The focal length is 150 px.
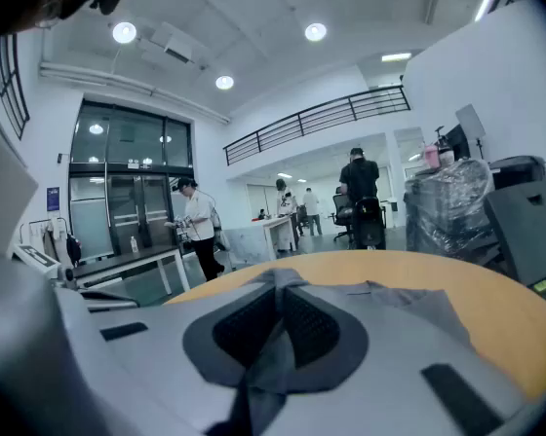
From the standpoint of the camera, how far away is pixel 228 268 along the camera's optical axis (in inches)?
107.22

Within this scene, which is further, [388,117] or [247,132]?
[247,132]

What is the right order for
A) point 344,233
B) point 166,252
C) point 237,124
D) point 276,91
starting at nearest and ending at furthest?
1. point 166,252
2. point 344,233
3. point 276,91
4. point 237,124

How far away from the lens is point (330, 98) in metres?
3.281

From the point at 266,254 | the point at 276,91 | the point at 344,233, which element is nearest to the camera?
the point at 266,254

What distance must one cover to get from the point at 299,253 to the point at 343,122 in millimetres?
3554

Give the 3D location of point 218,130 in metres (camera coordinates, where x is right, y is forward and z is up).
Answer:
(-2.163, 5.083, 3.419)

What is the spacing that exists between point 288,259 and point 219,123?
637.9 centimetres

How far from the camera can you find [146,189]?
3234 millimetres

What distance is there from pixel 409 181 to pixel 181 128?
6.100m

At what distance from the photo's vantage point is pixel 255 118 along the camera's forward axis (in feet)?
14.970

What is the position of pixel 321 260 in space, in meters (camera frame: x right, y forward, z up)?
(0.201, 0.585, -0.179)

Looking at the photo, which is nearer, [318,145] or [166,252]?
[166,252]

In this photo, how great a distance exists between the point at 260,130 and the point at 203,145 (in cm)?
205.5

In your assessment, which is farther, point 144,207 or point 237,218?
point 237,218

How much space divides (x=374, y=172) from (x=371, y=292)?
1504 mm

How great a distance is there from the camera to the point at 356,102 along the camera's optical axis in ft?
9.661

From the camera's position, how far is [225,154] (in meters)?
5.341

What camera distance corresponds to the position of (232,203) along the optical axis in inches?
219.43

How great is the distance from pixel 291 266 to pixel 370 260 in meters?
0.313

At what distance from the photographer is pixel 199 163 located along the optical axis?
4397 mm

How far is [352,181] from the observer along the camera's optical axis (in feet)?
4.723

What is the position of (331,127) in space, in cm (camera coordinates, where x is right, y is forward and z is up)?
(152.7, 332.6, 241.6)
